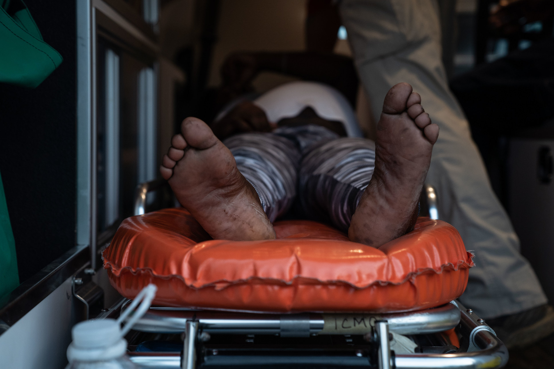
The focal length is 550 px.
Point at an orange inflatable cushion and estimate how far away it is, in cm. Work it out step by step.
Position in the image: (285, 266)
Edges: (105, 260), (465, 274)
Apparent size = sqrt((465 - 105)**2 + (274 - 260)**2) = 360 px
Actual size ~ 48.3 cm
Distance = focal length * actual size / apparent size = 550 * 48.3 / 360 = 73.8 cm
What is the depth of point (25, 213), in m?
1.017
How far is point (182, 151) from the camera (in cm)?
76.9
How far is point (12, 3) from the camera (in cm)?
87.2
